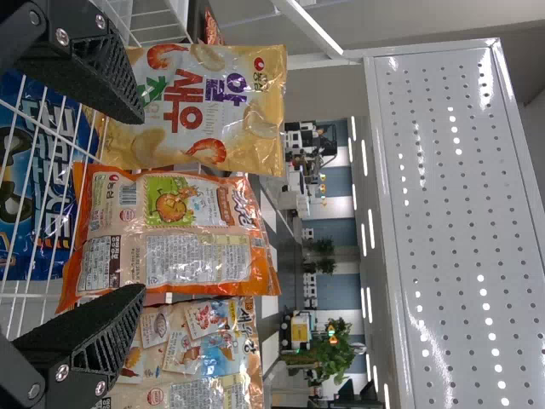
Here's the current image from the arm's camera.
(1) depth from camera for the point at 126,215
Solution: Approximately 0.352 m.
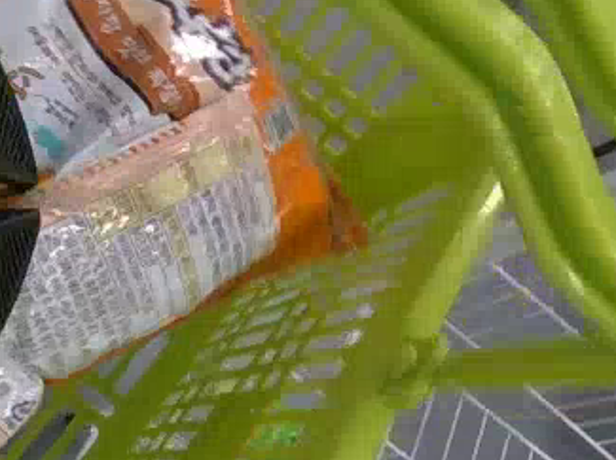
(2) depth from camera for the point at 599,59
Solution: Approximately 0.077 m.
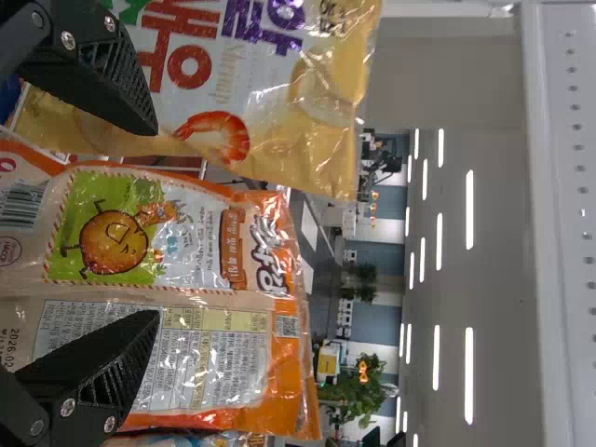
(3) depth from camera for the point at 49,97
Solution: Approximately 0.247 m.
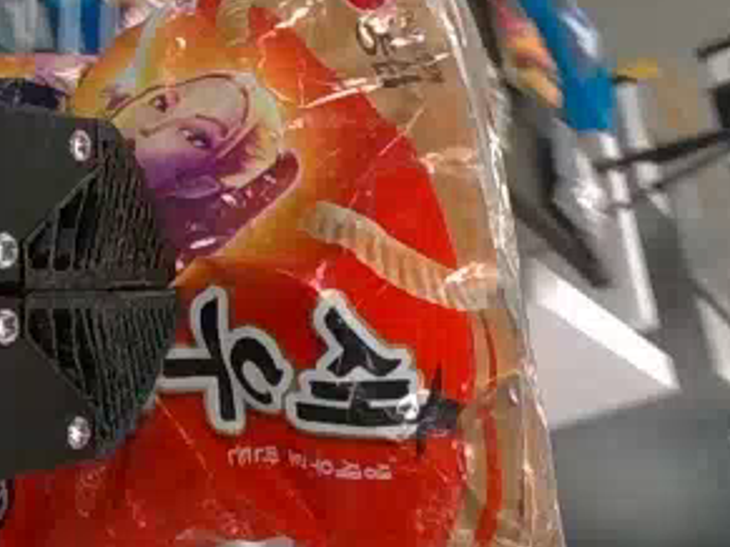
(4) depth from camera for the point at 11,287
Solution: Approximately 0.132 m.
